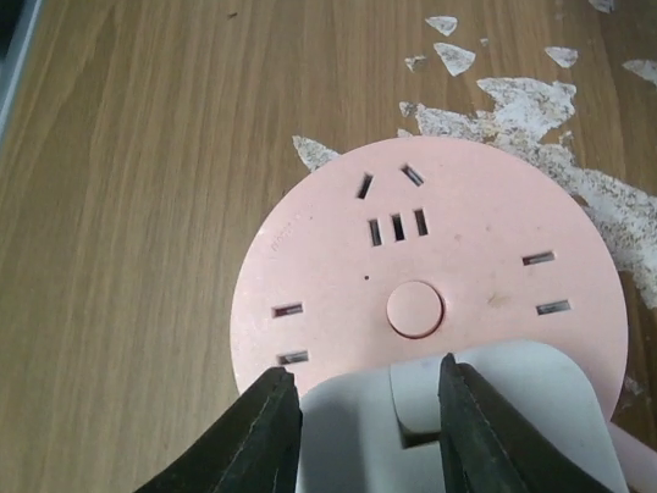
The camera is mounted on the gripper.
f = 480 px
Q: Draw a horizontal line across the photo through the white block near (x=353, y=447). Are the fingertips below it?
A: No.
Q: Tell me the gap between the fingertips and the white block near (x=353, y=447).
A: 1.1 cm.
